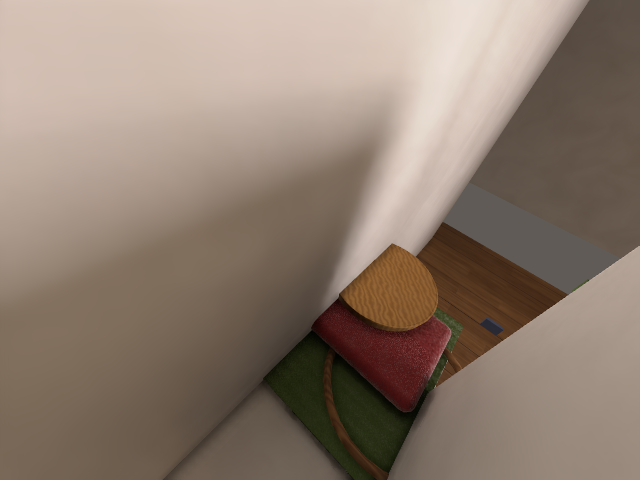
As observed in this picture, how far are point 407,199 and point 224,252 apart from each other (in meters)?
0.685

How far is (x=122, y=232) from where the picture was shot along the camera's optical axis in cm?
19.2

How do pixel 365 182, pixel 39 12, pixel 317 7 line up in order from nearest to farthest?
pixel 39 12, pixel 317 7, pixel 365 182

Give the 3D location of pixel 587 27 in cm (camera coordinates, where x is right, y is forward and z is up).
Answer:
(260.0, 263.3, 206.6)

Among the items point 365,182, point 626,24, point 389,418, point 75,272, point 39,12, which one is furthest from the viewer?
point 626,24

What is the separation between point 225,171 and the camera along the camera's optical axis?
0.759 feet

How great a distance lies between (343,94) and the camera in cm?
29.6

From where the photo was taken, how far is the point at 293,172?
307 mm

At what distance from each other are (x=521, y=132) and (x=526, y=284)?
76.64 inches

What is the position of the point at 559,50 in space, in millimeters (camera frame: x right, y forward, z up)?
(2488, 2814, 1969)

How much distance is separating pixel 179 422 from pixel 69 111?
518mm

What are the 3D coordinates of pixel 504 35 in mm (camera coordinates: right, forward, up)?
(434, 638, 481)

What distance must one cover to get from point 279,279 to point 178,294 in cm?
18.8

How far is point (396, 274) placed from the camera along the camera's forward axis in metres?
0.975

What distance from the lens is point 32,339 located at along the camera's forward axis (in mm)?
186

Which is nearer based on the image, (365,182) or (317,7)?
(317,7)

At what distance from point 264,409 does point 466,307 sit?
2.034 m

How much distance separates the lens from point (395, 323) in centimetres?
82.7

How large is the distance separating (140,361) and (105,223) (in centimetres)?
18.6

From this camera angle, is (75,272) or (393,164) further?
(393,164)

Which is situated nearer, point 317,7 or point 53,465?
point 317,7

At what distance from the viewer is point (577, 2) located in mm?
1222

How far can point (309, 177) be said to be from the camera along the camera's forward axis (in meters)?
0.339
